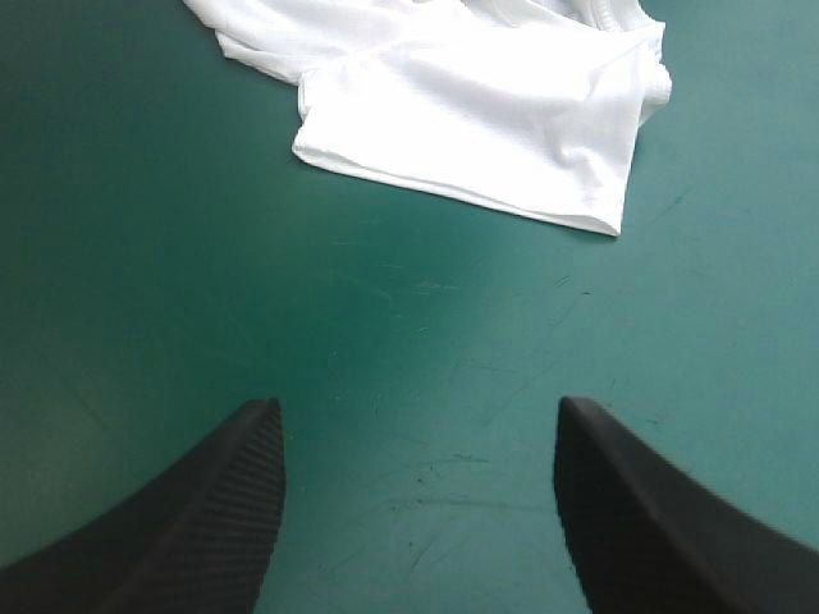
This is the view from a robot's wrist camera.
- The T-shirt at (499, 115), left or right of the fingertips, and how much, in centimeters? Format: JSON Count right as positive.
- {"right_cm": 5.1}
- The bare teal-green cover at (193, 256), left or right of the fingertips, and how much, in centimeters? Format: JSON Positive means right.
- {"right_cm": -11.2}
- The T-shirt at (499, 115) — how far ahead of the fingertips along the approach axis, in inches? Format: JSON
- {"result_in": 11.0}
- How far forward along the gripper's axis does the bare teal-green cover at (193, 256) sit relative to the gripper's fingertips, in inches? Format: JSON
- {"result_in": 8.1}
